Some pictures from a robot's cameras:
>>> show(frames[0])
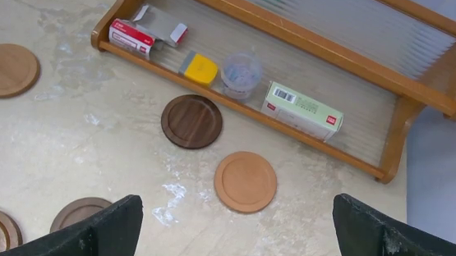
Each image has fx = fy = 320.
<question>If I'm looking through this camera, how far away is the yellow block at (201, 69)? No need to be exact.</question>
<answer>0.49 meters</answer>
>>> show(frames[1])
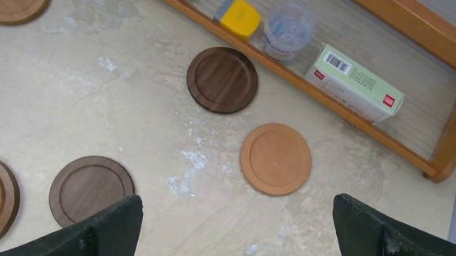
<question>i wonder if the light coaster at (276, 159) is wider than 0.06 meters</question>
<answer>yep</answer>
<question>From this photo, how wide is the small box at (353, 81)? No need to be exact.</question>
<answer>0.05 meters</answer>
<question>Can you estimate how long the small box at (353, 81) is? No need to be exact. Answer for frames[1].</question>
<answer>0.11 meters</answer>
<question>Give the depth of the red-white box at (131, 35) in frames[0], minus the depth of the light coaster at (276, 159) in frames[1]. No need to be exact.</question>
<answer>0.07 meters</answer>
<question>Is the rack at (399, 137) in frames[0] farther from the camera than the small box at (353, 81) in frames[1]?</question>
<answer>yep</answer>
